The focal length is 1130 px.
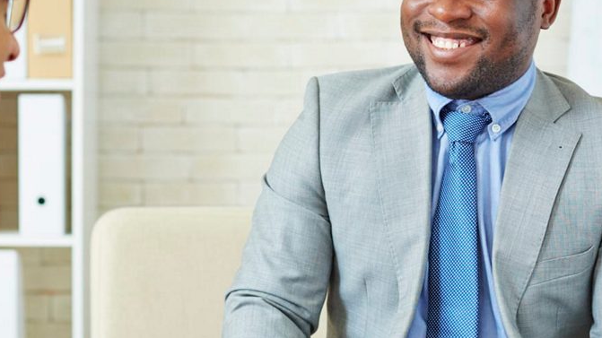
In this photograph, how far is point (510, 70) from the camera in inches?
67.9

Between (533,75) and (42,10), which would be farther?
(42,10)

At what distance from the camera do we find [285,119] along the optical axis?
3271mm

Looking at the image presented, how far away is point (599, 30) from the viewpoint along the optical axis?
3043 mm

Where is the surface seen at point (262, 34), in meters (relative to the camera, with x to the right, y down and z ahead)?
(-0.11, -0.39, 3.25)

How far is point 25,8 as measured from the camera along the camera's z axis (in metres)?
1.19

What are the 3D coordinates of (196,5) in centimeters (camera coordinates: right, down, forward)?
(-30, -47, 323)

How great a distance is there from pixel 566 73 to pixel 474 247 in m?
1.64

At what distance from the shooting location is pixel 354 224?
173 cm

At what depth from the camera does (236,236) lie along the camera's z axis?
2.16 m

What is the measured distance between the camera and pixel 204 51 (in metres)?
3.25

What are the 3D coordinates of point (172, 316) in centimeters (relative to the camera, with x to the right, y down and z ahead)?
(-24, 28, 213)

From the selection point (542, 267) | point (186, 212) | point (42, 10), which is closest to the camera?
point (542, 267)

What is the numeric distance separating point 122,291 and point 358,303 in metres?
0.57

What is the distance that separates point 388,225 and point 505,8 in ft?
1.22

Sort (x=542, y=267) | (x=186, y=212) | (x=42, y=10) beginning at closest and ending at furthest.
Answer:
(x=542, y=267)
(x=186, y=212)
(x=42, y=10)

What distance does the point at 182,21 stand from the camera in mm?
3235

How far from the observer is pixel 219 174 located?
10.7 ft

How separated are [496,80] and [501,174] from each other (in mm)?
145

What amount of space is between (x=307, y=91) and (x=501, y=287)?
0.47 meters

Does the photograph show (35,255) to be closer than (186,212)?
No

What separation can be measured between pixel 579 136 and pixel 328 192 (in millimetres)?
391

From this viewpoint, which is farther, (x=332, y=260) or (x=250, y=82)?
(x=250, y=82)
